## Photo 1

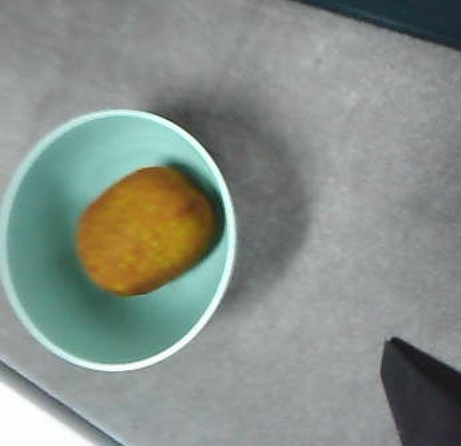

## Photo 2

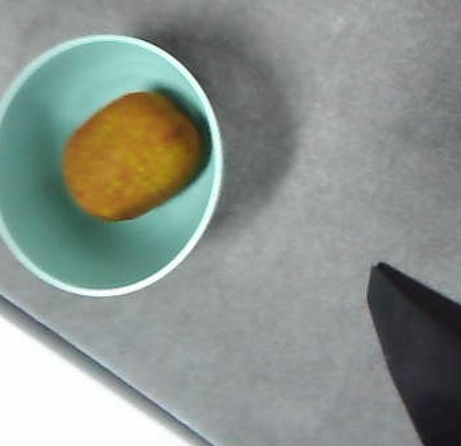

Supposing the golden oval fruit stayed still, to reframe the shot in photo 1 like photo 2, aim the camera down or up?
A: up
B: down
B
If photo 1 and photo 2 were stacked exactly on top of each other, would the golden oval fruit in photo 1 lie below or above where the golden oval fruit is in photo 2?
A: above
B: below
B
